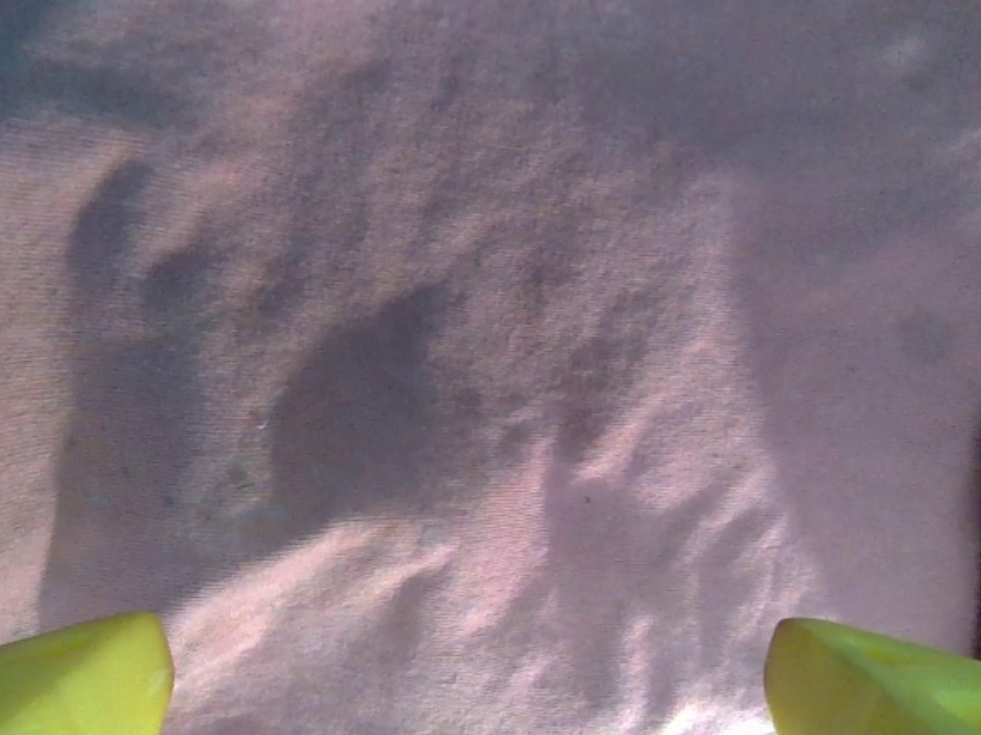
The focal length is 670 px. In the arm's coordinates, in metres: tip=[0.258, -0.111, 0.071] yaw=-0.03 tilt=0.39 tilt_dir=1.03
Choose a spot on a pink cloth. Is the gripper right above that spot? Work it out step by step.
Pink cloth: pixel (484, 358)
Going straight down, the gripper lands at: (415, 524)
Gap right in the picture ≈ 0.016 m
Gap up in the picture ≈ 0.037 m
Picture right, in the arm's axes = (cos(yaw), sin(yaw)) = (cos(-0.03), sin(-0.03)) = (1.000, -0.030)
Picture up, in the arm's axes = (-sin(yaw), cos(yaw)) = (0.030, 1.000)
Move = gap right × picture right + gap up × picture up = 0.016 × (1.000, -0.030) + 0.037 × (0.030, 1.000) = (0.017, 0.037) m
New position = tip + move = (0.258, -0.111) + (0.017, 0.037) = (0.275, -0.074) m
Length of the move = √(0.017² + 0.037²) = 0.041 m
Lined up (within 0.02 m)? 0.041 ≥ 0.02, so no
